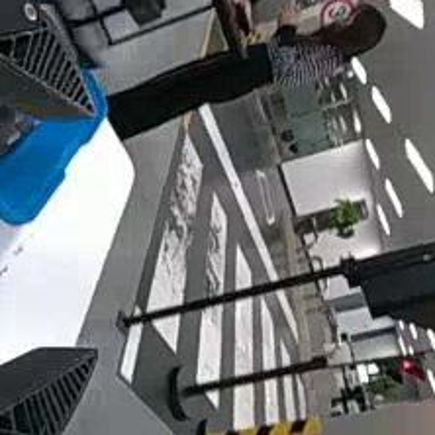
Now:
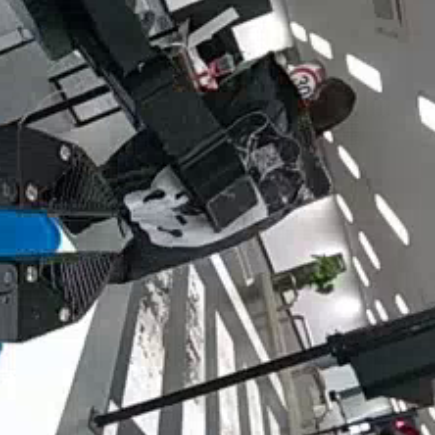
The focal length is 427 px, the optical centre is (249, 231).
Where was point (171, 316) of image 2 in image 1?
[194, 241]
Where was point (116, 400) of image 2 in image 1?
[141, 307]
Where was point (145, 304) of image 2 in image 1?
[170, 226]
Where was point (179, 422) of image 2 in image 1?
[197, 337]
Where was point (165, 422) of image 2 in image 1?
[184, 335]
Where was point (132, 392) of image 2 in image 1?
[155, 304]
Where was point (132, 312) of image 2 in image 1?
[157, 232]
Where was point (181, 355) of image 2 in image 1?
[201, 277]
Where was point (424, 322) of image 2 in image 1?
out of view
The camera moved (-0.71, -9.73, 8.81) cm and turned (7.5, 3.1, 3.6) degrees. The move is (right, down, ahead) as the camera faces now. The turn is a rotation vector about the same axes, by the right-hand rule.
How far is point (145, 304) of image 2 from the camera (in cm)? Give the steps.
Same point in image 1: (170, 226)
Lens distortion: small
Without the rotation = (170, 226) rotated by (-7.5, -3.1, -3.6) degrees = (147, 288)
Disparity in y = 288 − 304 = -16 px
Pixels from centre = 288 − 231 = 57 px
Depth = (focal length × move down − pixels from centre × move ahead) ÷ disparity = (427 × (-9.73) − 57 × 8.81) ÷ (-16) = (-4154.71 − 502.17) ÷ (-16) = -4656.88 ÷ (-16) = 291.1 cm
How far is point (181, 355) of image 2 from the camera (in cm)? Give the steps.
Same point in image 1: (201, 277)
Lens distortion: small
Without the rotation = (201, 277) rotated by (-7.5, -3.1, -3.6) degrees = (181, 339)
Disparity in y = 339 − 355 = -16 px
Pixels from centre = 339 − 231 = 108 px
Depth = (focal length × move down − pixels from centre × move ahead) ÷ disparity = (427 × (-9.73) − 108 × 8.81) ÷ (-16) = (-4154.71 − 951.48) ÷ (-16) = -5106.19 ÷ (-16) = 319.1 cm
